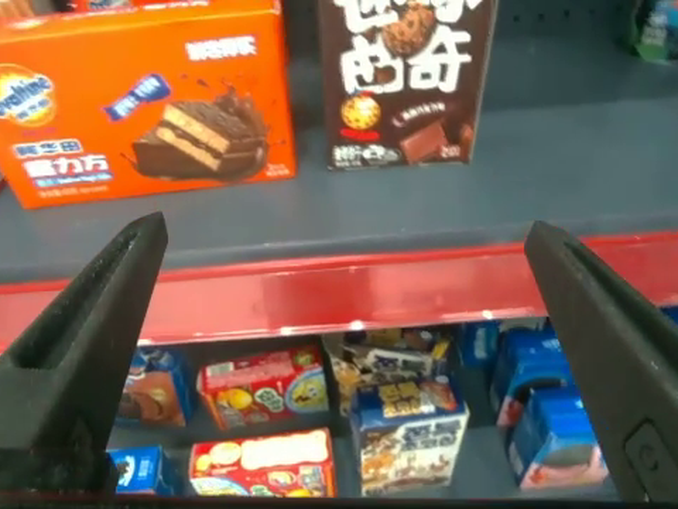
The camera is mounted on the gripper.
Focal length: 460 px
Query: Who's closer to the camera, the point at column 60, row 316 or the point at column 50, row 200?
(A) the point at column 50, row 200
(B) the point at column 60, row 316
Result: B
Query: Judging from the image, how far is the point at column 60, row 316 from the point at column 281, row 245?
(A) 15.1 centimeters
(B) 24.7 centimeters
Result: A
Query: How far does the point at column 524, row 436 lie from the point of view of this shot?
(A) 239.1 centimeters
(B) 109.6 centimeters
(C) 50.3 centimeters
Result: C
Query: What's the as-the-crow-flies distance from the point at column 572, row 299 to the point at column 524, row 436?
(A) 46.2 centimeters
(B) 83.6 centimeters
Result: A
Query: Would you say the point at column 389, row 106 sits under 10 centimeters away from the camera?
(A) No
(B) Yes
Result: A
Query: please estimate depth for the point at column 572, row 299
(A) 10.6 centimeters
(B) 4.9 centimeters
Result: A
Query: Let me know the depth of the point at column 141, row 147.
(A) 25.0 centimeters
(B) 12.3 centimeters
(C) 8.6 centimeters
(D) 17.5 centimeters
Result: A
